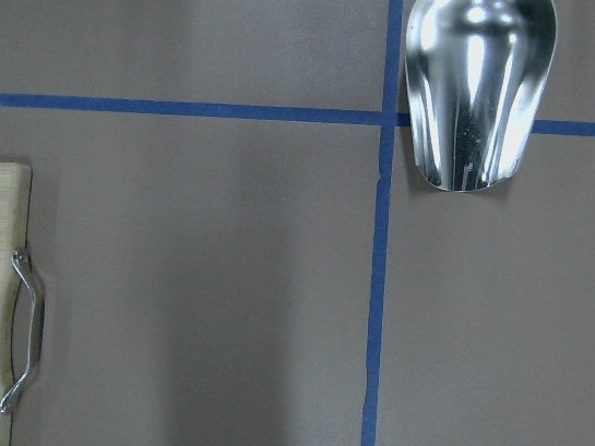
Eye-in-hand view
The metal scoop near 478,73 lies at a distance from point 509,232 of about 11.2 centimetres.
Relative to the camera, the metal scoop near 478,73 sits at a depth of 33.1 centimetres.
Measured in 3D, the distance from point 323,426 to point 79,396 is 17.9 centimetres.
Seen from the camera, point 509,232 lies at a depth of 35.4 centimetres.
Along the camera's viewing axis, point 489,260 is 35.4 centimetres out.
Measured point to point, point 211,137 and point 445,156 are 16.8 centimetres apart.
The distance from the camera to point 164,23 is 38.2 centimetres.
